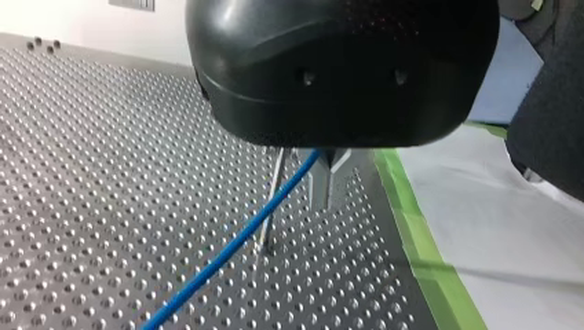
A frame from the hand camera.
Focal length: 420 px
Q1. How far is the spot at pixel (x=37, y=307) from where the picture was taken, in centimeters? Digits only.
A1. 30.2

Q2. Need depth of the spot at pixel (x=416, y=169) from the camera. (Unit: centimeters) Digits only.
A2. 62.3

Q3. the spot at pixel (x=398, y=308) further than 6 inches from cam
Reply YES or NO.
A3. YES

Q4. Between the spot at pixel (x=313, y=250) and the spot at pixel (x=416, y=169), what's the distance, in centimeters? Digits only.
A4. 27.6

